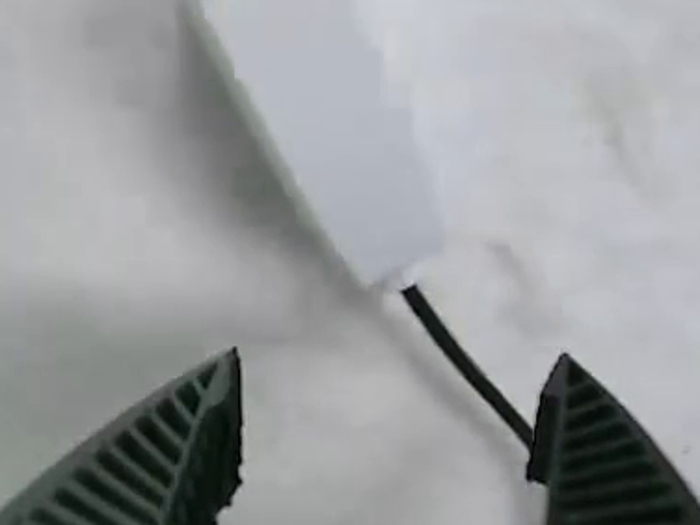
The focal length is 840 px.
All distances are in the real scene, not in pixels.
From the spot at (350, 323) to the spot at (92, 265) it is 50 mm.
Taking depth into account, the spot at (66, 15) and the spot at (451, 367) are 98 mm apart.
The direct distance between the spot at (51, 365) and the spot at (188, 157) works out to 49 mm.
